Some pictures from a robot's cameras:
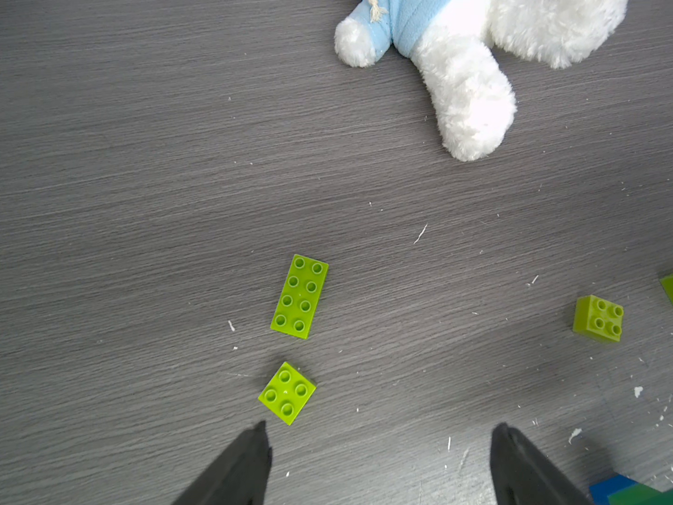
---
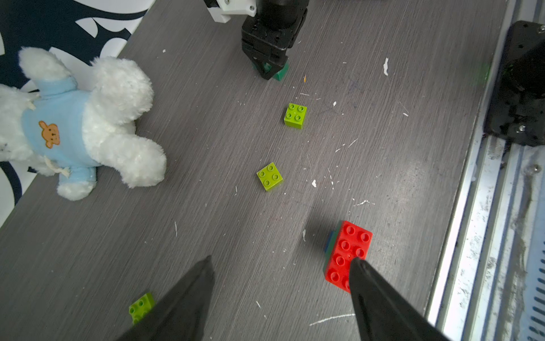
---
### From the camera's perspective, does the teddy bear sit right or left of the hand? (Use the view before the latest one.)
Right

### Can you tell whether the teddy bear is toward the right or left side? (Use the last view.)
Left

